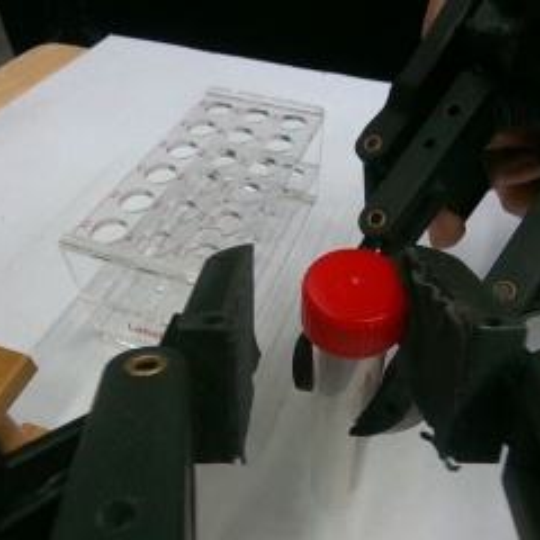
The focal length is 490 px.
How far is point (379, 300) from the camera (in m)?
0.09
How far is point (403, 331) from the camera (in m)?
0.10
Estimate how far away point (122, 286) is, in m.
0.24
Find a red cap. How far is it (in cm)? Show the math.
Location: (354, 298)
Edge pixels: (353, 250), (353, 358)
Size in pixels = 358 - 250 = 108 px
True size ≈ 2.2 cm
Depth = focal length · true size / size in pixels = 490 · 2.2 / 108 = 10.0 cm
